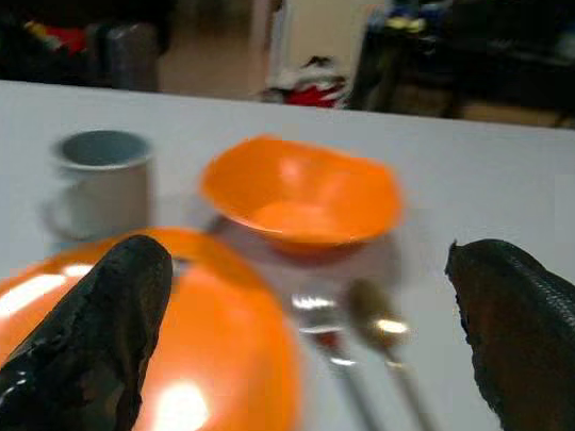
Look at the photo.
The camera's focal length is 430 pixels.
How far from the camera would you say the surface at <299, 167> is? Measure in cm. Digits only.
46.3

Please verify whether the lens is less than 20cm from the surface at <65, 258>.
No

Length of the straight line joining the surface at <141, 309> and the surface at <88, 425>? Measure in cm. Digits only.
2.2

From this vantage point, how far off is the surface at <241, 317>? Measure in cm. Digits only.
32.1

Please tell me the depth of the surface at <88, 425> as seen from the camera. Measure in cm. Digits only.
6.2

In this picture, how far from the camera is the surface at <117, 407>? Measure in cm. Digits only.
6.9

